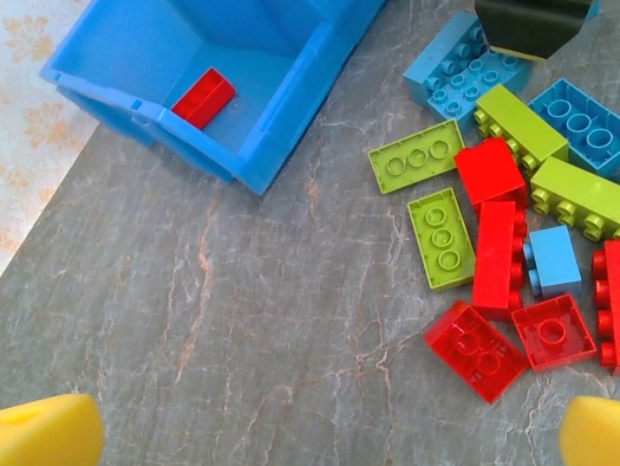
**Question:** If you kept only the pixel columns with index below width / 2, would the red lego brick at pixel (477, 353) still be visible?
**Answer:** no

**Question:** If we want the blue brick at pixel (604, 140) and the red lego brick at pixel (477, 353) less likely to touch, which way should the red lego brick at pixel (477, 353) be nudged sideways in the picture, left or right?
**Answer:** left

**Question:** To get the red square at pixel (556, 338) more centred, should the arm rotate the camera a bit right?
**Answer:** yes

